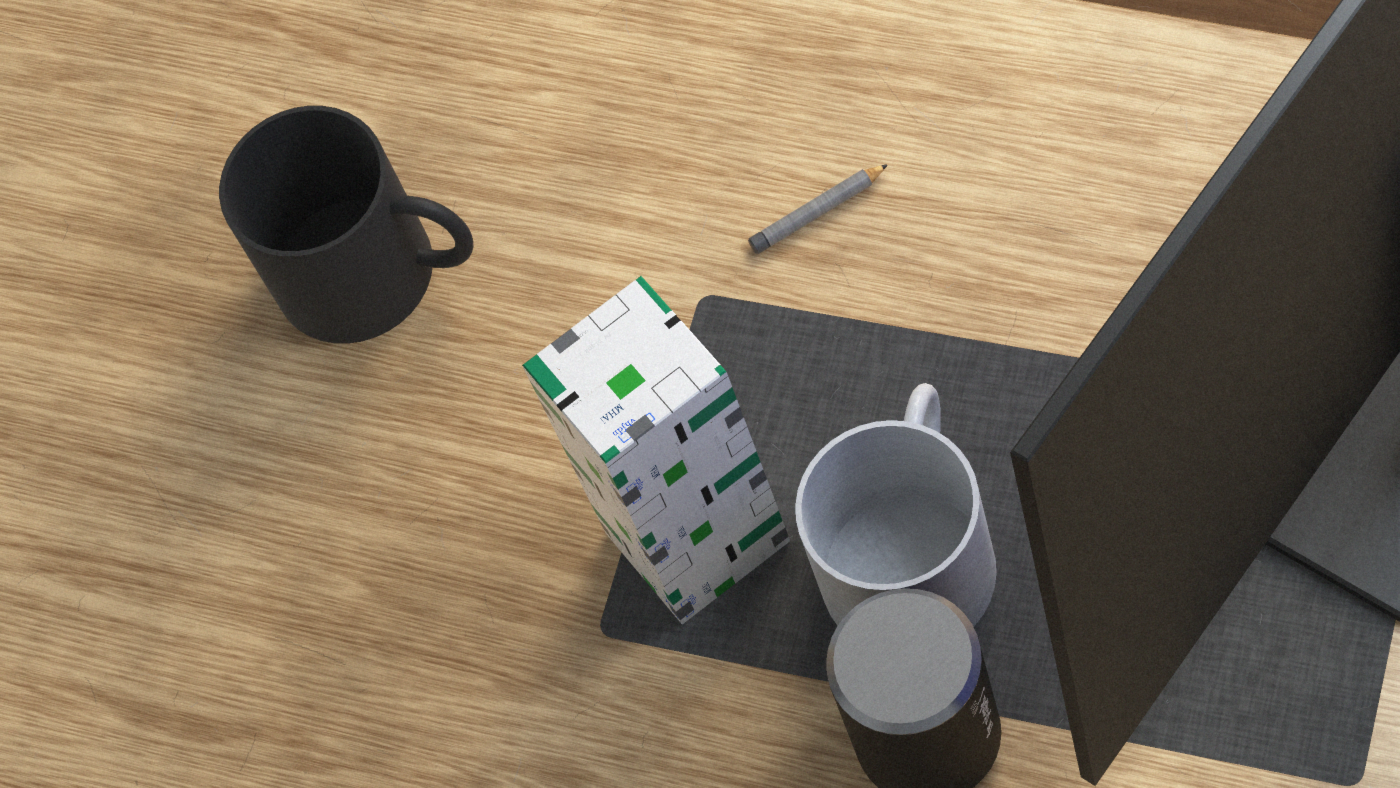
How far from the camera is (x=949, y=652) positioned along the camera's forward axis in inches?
62.80

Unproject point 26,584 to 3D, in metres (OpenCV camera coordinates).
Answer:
(-0.364, 0.103, 1.823)

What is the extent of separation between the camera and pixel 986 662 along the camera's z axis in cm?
170.7

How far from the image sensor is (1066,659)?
1412 mm

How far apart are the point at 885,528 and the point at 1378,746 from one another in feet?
0.898

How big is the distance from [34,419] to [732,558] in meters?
0.415

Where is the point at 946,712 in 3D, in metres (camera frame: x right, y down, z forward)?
(0.116, 0.149, 1.584)

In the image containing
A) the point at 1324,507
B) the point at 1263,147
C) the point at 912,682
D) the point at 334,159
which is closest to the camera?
the point at 1263,147

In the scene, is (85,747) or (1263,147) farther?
(85,747)

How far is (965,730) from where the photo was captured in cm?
161.1

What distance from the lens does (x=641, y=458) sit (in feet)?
5.201

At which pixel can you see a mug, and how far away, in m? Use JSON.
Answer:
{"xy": [896, 514], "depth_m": 1.747}

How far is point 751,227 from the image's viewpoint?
72.48 inches

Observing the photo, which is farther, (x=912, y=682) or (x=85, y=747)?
(x=85, y=747)

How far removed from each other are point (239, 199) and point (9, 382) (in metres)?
0.182

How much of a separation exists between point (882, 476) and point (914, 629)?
0.468ft

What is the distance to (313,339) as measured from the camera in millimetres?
1858

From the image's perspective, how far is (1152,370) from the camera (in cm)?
130.4

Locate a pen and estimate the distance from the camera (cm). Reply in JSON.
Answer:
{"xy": [814, 209], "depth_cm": 182.8}
